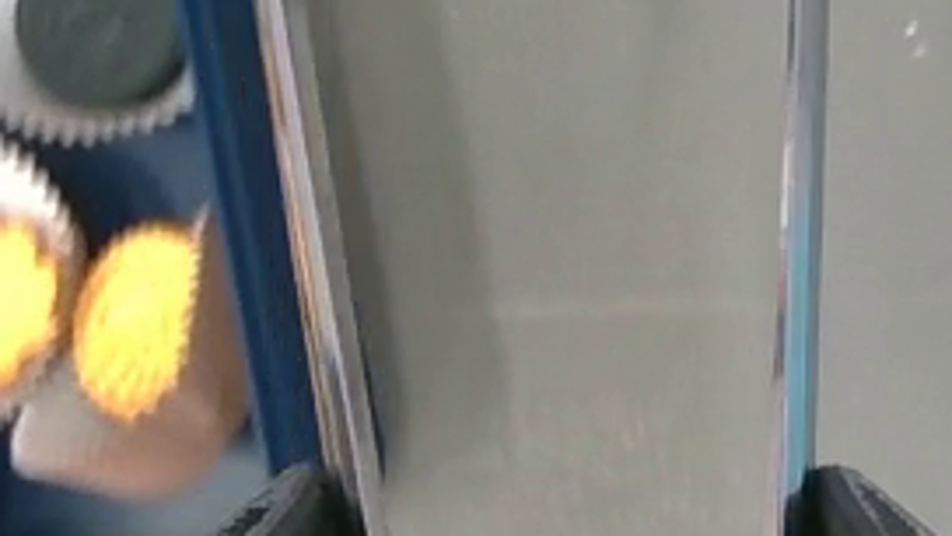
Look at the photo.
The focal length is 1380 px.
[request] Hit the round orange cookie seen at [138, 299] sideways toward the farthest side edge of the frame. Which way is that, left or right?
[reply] Right
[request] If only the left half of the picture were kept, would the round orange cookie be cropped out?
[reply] No
